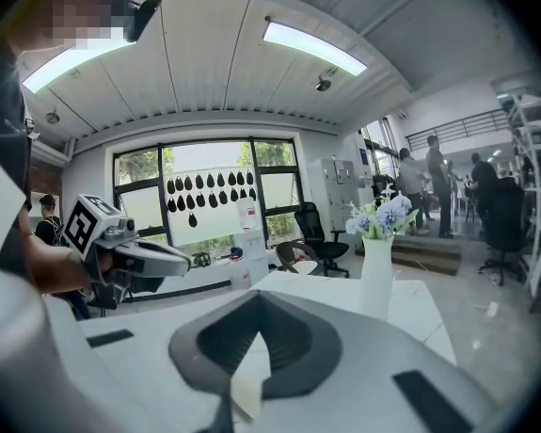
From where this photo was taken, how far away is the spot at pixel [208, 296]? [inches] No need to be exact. 70 in
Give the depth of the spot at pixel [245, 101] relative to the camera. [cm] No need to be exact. 190 cm
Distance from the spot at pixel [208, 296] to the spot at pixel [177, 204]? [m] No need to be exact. 1.58 m
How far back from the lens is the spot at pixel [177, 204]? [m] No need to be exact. 2.11 m
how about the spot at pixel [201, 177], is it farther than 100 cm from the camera yes
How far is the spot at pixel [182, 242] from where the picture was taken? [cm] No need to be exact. 213 cm
